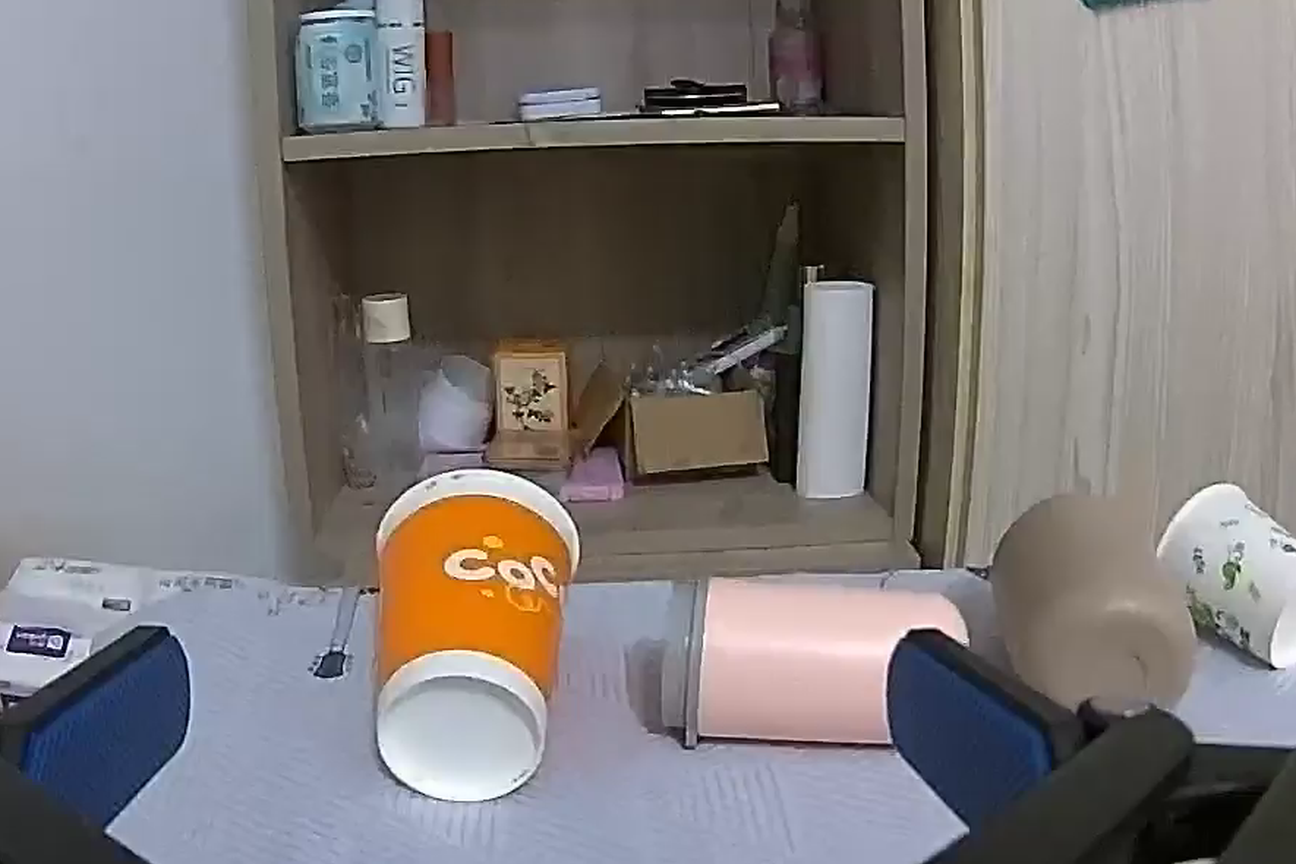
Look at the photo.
* **deeper of the orange CoCo paper cup @ x=476, y=560 and the brown cup @ x=1094, y=618:** the orange CoCo paper cup
* **the white floral paper cup @ x=1257, y=586 distance from viewpoint:** 0.399 meters
* **the orange CoCo paper cup @ x=476, y=560 physical width:** 0.066 meters
